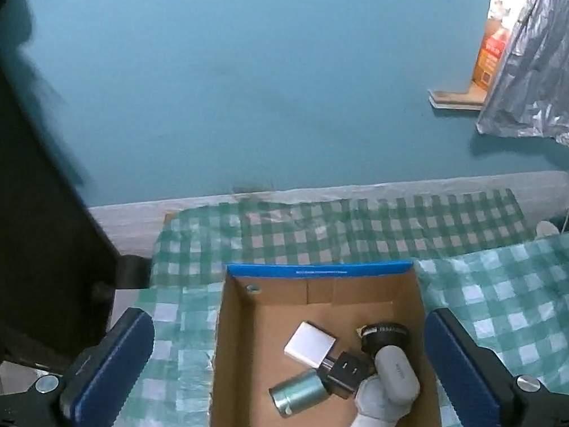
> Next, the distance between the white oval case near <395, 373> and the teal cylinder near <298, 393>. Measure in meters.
0.116 m.
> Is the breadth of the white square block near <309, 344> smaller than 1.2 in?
No.
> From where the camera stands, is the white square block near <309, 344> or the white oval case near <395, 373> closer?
The white oval case.
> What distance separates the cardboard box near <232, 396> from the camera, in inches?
15.0 in.
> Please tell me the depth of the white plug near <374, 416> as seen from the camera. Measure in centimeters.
34.3 cm.
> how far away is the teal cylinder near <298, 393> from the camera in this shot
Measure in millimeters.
369 mm.
